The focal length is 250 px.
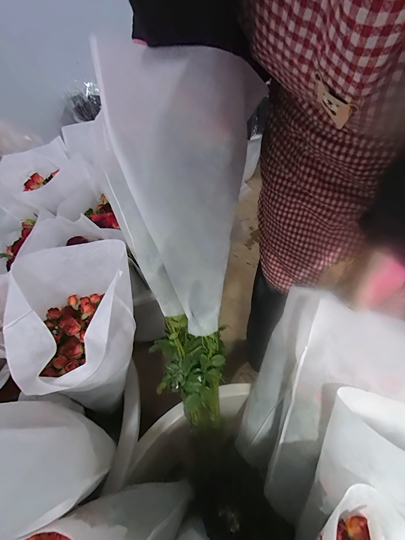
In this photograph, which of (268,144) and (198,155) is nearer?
(198,155)

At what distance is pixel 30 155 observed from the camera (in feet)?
2.236

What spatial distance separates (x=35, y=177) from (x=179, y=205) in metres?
0.590

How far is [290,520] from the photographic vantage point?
16.51 inches

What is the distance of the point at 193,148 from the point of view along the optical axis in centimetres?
26.8

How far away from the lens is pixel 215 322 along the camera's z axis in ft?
1.465

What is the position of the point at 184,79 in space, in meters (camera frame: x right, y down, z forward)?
(-0.017, -0.180, 0.236)

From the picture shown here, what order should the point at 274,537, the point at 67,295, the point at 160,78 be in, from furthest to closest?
1. the point at 274,537
2. the point at 67,295
3. the point at 160,78

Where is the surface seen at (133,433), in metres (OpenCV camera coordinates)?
(-0.124, 0.295, 0.452)

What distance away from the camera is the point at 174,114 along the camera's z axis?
10.00 inches

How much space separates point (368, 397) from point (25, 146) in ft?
5.724

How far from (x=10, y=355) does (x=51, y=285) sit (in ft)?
0.389

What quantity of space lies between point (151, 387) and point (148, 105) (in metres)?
1.061

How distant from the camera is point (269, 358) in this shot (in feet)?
1.543

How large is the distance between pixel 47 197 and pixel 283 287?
580 mm

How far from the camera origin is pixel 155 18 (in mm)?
225

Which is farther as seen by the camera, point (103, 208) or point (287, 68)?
point (103, 208)

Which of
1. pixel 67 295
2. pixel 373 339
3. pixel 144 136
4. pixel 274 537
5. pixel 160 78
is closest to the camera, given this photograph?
pixel 160 78

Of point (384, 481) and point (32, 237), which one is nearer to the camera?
point (384, 481)

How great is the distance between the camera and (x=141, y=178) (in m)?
0.316

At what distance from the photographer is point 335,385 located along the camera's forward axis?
1.141 ft

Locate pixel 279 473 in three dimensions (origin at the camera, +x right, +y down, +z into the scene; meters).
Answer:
(0.130, 0.344, 0.423)

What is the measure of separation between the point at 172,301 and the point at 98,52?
361 mm
